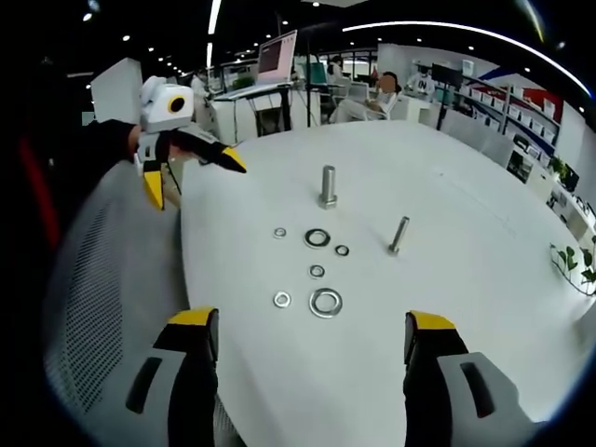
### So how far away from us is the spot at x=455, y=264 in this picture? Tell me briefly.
The camera sees the spot at x=455, y=264 at a depth of 216 mm.

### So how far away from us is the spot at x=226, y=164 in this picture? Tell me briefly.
The camera sees the spot at x=226, y=164 at a depth of 256 mm.

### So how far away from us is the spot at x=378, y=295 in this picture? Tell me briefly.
The camera sees the spot at x=378, y=295 at a depth of 198 mm.

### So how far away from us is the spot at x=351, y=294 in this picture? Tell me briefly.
The camera sees the spot at x=351, y=294 at a depth of 203 mm.

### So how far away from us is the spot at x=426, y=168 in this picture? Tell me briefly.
The camera sees the spot at x=426, y=168 at a depth of 425 mm.

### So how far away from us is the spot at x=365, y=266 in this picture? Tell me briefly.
The camera sees the spot at x=365, y=266 at a depth of 228 mm.

